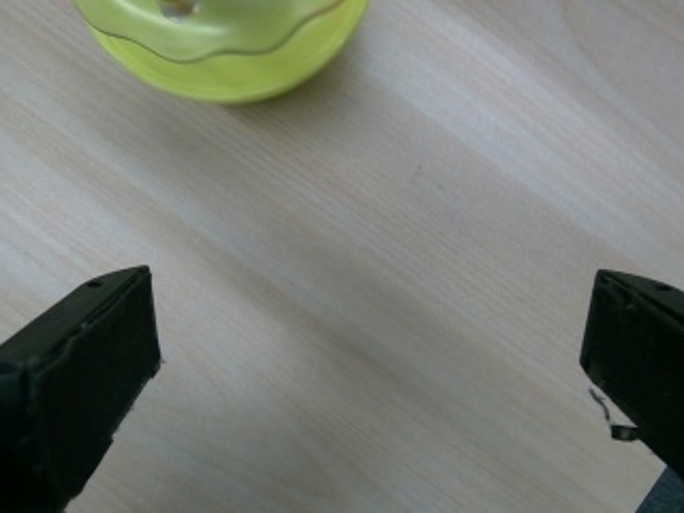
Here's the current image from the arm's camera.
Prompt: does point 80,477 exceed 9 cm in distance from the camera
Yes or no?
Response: No

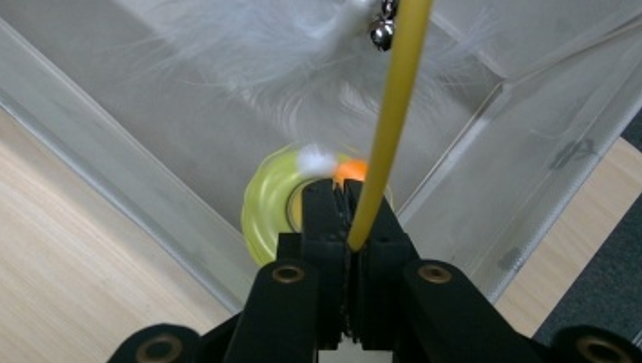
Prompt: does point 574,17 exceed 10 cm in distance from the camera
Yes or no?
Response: Yes

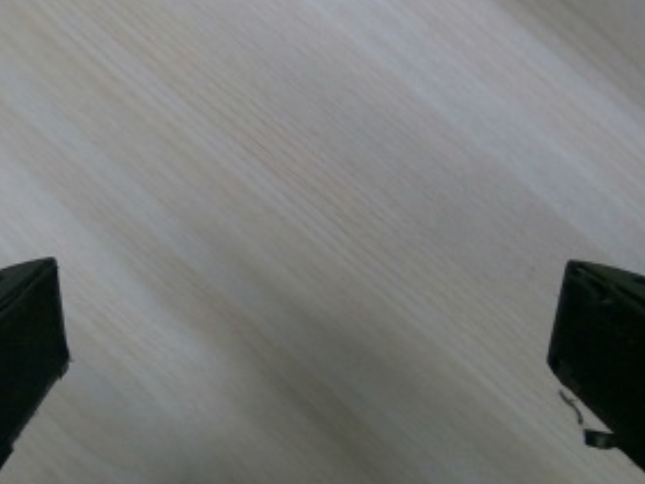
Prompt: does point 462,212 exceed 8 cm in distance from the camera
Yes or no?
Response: Yes

